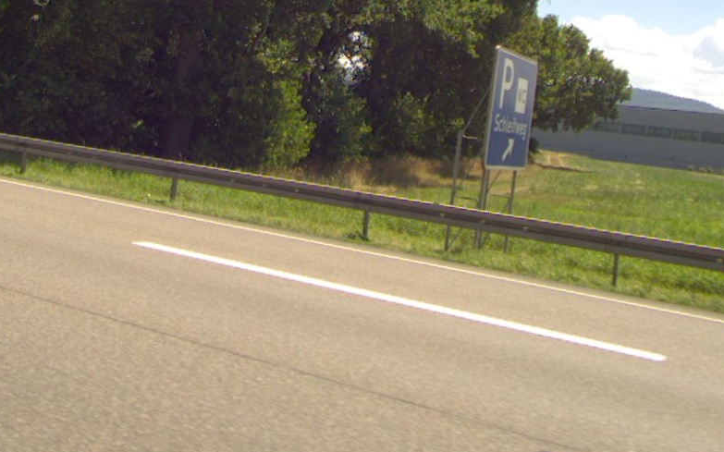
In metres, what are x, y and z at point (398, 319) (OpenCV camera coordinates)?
(0.31, 0.81, 8.60)

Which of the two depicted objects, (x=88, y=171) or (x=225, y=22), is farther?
(x=225, y=22)

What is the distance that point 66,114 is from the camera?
87.1 feet

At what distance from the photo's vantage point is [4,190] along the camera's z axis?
1512cm

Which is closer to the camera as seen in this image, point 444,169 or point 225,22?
point 225,22

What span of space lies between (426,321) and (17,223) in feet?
18.5

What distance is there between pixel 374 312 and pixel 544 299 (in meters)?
3.48

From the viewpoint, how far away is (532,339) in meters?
8.72

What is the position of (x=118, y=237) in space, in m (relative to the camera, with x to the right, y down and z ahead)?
(-3.09, 0.14, 11.37)

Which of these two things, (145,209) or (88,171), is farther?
(88,171)

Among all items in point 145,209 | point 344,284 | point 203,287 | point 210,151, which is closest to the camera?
point 203,287

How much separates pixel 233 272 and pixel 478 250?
788 centimetres

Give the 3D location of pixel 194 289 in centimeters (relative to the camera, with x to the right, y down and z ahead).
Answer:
(-156, 57, 844)

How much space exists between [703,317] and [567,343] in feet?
13.6

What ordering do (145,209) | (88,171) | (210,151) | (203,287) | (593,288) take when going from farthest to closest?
(210,151) > (88,171) > (145,209) > (593,288) > (203,287)

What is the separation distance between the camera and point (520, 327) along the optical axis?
31.8 feet

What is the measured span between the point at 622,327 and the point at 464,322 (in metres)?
2.17

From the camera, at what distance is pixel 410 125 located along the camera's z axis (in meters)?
53.3

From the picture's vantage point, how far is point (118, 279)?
329 inches

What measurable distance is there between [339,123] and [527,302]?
28.4 m

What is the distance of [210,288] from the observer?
28.3 ft

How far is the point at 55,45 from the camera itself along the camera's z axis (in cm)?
2670

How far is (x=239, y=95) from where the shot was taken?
94.8 feet
